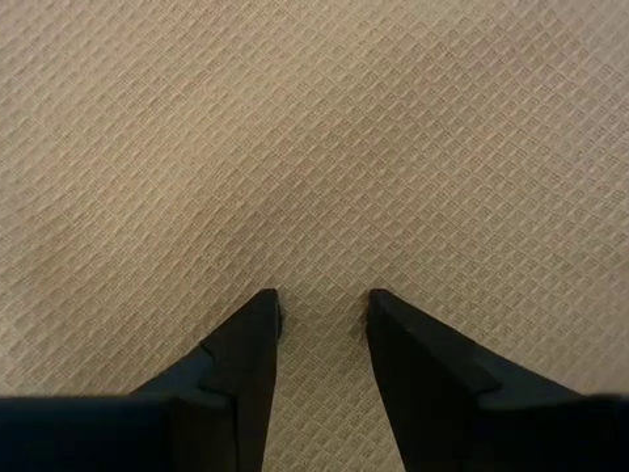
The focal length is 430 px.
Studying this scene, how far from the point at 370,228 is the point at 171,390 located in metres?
0.069

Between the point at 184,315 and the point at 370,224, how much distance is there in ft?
0.179

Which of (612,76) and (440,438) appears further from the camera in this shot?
(612,76)

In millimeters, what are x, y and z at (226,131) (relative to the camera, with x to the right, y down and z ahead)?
(-23, -27, 111)

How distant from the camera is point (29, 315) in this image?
10.6 cm

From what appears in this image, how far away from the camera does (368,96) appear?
113 mm

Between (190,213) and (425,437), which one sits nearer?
(425,437)

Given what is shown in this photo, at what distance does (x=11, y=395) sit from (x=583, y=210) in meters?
0.157

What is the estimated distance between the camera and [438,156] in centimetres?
11.4

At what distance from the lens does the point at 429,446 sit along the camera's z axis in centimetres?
7.4

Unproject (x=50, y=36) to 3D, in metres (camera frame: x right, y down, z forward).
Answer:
(-0.071, -0.054, 0.109)

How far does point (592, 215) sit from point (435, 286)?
0.150 ft

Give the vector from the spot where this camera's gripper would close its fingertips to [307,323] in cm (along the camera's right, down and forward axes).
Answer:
(-0.5, 0.2, 0.0)

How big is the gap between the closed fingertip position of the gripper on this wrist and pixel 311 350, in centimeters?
1.0

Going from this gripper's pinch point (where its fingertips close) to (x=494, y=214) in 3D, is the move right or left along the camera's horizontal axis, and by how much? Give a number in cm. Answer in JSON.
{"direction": "right", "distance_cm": 4.4}

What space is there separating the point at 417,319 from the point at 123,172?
0.082 metres

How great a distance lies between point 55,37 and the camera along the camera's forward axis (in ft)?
0.358

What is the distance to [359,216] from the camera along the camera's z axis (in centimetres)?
11.2

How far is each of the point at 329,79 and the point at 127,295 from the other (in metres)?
0.078

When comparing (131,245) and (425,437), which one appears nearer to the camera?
(425,437)

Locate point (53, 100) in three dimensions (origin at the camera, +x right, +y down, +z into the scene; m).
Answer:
(-0.070, -0.036, 0.109)

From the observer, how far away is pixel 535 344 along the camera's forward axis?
0.377 feet

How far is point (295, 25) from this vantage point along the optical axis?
0.113 m

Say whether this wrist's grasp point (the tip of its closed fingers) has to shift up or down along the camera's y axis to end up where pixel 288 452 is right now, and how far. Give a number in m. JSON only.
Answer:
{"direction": "down", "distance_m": 0.037}

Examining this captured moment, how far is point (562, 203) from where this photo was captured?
0.379 ft
